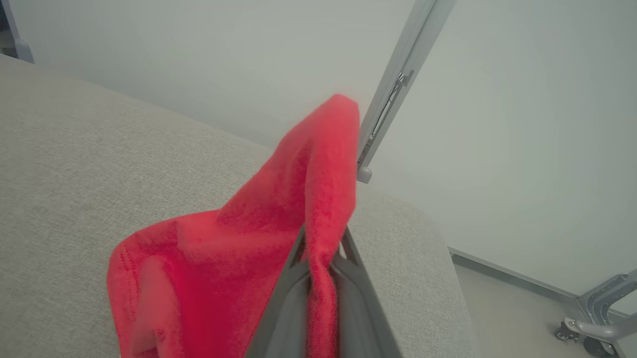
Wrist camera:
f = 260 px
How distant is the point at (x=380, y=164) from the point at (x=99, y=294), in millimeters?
It comes to 644 mm.

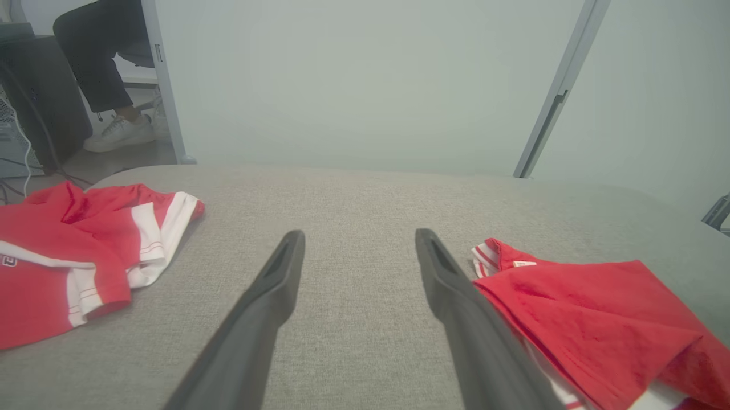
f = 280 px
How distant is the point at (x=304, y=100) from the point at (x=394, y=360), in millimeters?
It comes to 659 mm.

